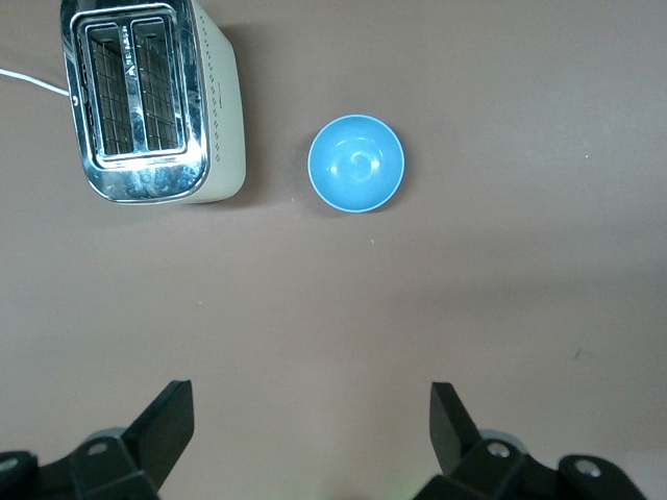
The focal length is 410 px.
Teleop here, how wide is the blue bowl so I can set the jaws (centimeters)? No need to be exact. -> To fit around the blue bowl, the fingers should spread 14 cm.
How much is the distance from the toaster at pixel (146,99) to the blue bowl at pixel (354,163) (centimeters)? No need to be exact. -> The Euclidean distance from the toaster to the blue bowl measures 29 cm.
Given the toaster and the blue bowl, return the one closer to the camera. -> Looking at the toaster and the blue bowl, the camera sits closer to the toaster.
